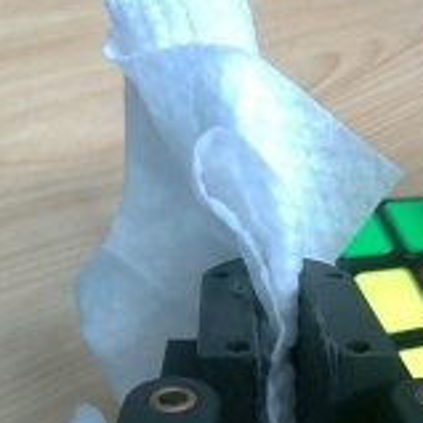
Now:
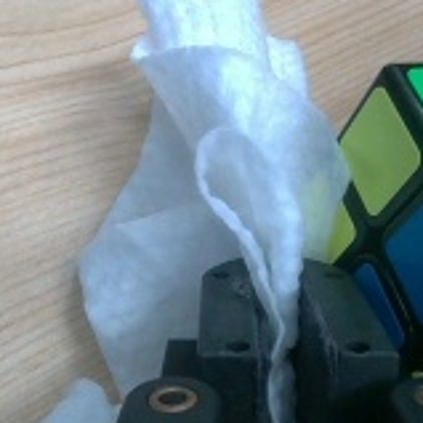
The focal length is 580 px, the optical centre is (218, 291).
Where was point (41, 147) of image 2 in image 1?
[72, 245]
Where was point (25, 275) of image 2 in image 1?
[60, 337]
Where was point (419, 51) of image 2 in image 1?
hidden
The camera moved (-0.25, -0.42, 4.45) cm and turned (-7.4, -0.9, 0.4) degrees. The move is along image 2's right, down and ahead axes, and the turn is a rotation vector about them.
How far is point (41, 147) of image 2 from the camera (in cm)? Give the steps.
Match in image 1: (72, 245)
Lens distortion: small
Without the rotation = (72, 245) rotated by (7.4, 0.9, -0.4) degrees = (78, 170)
Parallax in x = 78 - 41 = 37 px
Pixels from centre = 78 - 218 = -140 px
Depth = (focal length * move right - pixels from centre * move ahead) / parallax = (580 * (-0.25) - (-140) * 4.45) / 37 = (-145 - (-623)) / 37 = 478 / 37 = 12.9 cm
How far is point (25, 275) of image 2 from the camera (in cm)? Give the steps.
Match in image 1: (60, 337)
Lens distortion: small
Without the rotation = (60, 337) rotated by (7.4, 0.9, -0.4) degrees = (70, 263)
Parallax in x = 70 - 25 = 45 px
Pixels from centre = 70 - 218 = -148 px
Depth = (focal length * move right - pixels from centre * move ahead) / parallax = (580 * (-0.25) - (-148) * 4.45) / 45 = (-145 - (-658.6)) / 45 = 513.6 / 45 = 11.4 cm
